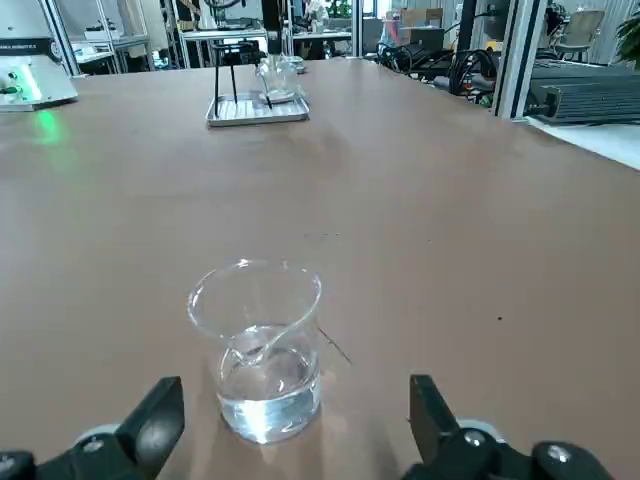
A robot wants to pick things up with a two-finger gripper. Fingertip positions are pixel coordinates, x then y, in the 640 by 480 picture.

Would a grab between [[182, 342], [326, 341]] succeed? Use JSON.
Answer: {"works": true}

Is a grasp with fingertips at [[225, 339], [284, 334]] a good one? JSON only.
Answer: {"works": false, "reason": "too_narrow"}

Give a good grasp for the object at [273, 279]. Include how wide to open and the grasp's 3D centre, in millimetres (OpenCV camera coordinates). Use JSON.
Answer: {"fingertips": [[186, 329], [327, 325]], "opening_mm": 90, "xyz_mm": [-41, 55, 246]}

